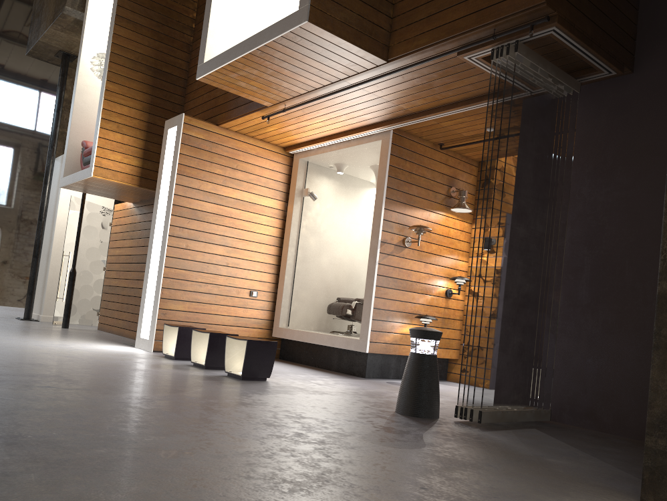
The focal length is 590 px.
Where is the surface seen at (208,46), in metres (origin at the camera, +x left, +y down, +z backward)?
(1.33, -2.17, -6.43)

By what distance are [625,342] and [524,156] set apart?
1.73 metres

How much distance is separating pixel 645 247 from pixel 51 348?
5959 mm

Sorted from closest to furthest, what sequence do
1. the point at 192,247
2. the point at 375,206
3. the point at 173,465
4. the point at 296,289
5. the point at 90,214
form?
1. the point at 173,465
2. the point at 375,206
3. the point at 192,247
4. the point at 296,289
5. the point at 90,214

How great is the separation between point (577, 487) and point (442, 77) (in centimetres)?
402

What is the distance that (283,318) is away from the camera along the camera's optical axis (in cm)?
844

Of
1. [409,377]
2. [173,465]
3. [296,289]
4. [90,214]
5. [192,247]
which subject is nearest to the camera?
[173,465]

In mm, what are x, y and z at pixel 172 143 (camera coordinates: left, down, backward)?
(2124, -1404, -7888)

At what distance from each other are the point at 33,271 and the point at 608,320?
997 cm

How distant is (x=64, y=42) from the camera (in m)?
11.0

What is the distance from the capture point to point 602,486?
2.90 metres

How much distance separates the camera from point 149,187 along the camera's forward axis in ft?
28.4

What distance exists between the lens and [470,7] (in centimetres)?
484

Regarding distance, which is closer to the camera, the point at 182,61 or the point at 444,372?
the point at 444,372

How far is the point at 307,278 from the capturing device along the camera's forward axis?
28.6 feet

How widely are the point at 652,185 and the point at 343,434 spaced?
3.32 metres

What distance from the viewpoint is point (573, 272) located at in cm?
526

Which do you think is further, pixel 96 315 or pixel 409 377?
pixel 96 315

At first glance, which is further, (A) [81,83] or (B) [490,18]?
(A) [81,83]

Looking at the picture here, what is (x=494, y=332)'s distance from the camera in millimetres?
4482

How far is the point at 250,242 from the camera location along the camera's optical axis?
833 centimetres

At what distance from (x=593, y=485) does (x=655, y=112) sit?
11.1 feet

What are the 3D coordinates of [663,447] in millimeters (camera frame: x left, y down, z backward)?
(-1503, 898, -2647)
